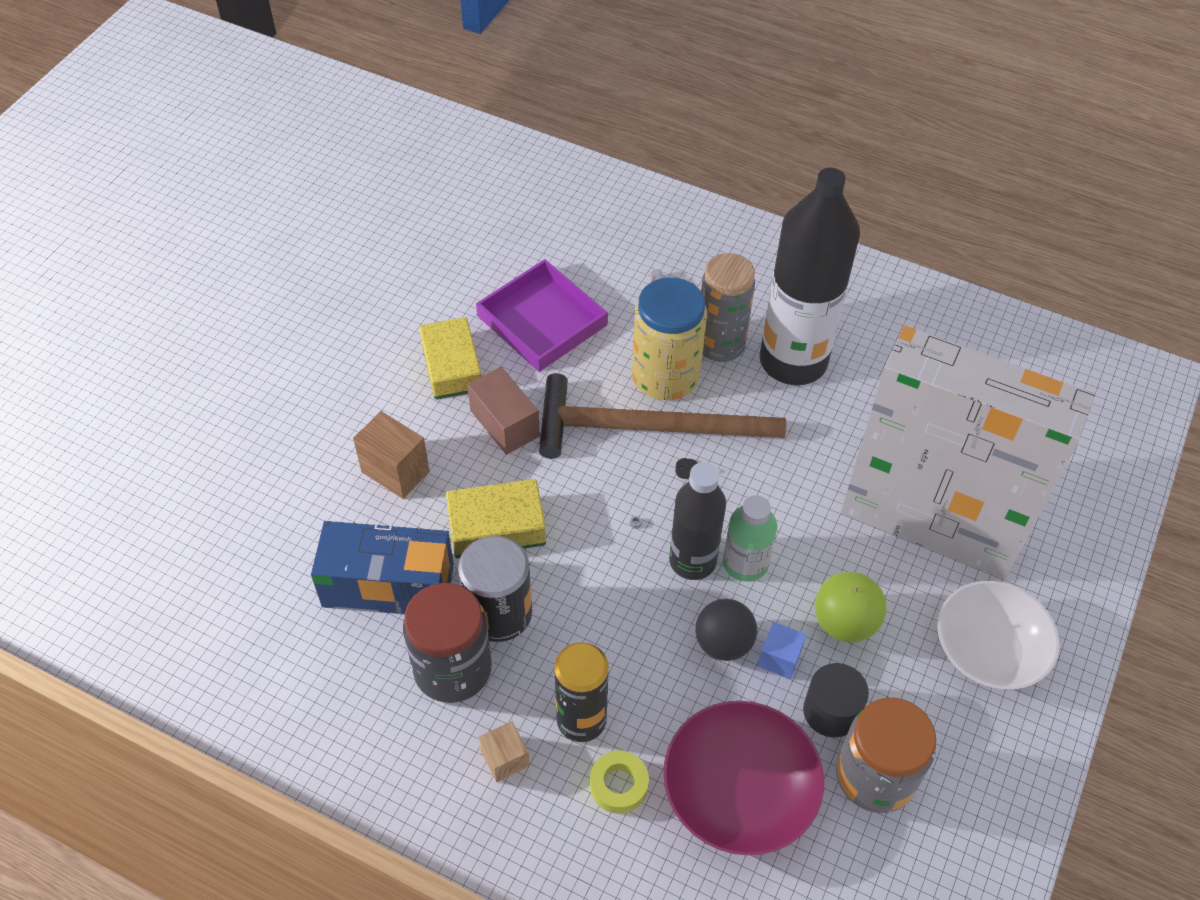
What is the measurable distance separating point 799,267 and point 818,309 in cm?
7.1

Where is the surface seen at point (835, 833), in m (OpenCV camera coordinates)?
(0.237, 0.386, 1.337)

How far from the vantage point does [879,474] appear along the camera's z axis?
4.799ft

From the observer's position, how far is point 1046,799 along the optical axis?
4.459 feet

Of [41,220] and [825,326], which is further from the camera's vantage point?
[41,220]

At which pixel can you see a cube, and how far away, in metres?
(504,751), 1.342 metres

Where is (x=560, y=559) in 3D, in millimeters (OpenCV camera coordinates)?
(-45, 125, 1514)

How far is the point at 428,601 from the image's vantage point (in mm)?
1345

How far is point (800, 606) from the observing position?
148.3 cm

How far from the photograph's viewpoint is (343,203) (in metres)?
1.833

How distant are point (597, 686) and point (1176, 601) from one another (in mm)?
1529

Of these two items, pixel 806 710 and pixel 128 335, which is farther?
pixel 128 335

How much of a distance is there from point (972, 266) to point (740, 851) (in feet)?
6.165

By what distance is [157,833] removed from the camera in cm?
161.7

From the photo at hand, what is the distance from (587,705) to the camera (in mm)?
1309

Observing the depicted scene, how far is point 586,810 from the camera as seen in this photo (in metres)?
1.347

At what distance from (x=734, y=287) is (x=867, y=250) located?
1.036 ft
